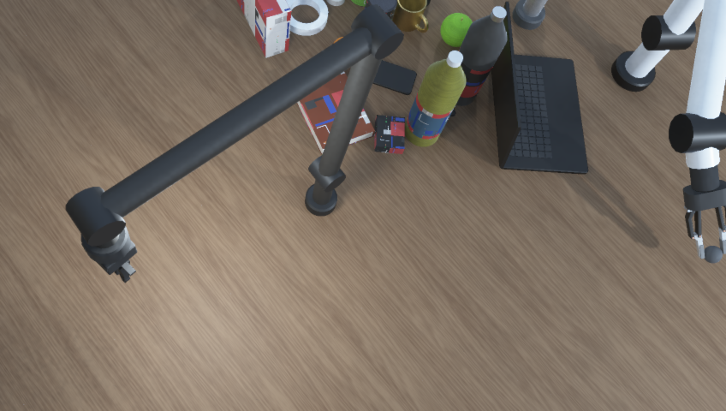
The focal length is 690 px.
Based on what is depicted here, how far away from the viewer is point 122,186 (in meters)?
0.913

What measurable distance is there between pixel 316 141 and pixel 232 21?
0.386m

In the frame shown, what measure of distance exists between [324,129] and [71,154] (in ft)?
1.846

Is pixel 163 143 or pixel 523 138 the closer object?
pixel 163 143

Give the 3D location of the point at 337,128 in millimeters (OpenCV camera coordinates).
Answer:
(-45, -138, 1233)

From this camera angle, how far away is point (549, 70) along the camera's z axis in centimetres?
178.0

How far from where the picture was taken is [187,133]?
1581 mm

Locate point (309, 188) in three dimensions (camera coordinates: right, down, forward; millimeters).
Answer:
(-119, -37, 1534)

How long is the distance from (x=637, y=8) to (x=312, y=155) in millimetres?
1028

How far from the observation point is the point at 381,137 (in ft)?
5.299

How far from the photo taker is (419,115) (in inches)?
60.78

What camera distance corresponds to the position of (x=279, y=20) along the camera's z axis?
157.5cm

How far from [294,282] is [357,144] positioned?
1.215 feet

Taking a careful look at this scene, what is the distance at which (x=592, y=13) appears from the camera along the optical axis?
1.889 m

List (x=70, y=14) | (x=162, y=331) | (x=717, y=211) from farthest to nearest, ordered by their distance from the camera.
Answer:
(x=70, y=14) → (x=717, y=211) → (x=162, y=331)

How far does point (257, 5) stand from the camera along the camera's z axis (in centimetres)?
157.7

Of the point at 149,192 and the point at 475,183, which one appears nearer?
the point at 149,192

